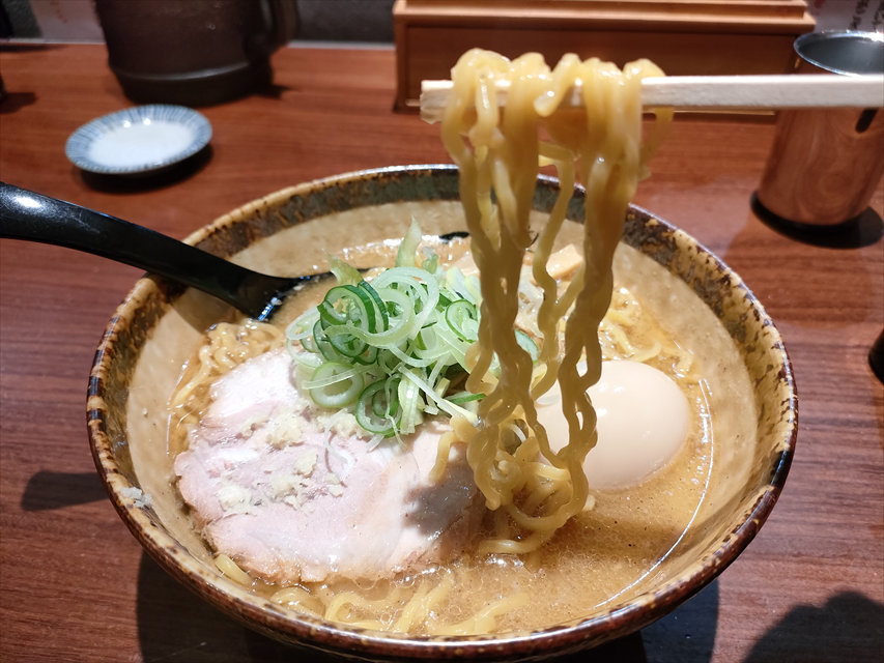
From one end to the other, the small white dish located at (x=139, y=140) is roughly seventy-seven millimetres.
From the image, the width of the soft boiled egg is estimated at forty-four millimetres.
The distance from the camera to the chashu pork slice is two hundred twenty-five millimetres.
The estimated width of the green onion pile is sixty-one millimetres.
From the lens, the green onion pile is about two hundred twenty-eight millimetres away.
